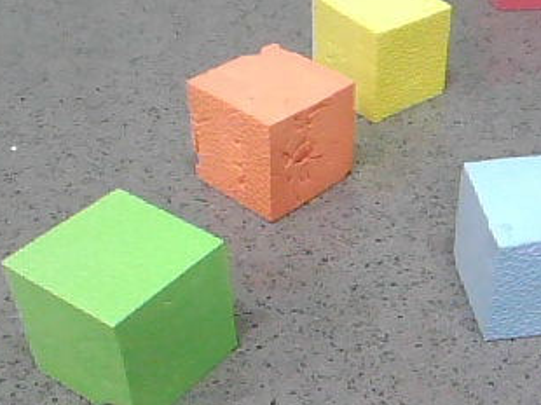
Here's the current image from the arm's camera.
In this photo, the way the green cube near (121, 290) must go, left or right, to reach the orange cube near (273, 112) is right.
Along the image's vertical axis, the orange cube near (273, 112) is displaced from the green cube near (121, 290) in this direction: up.
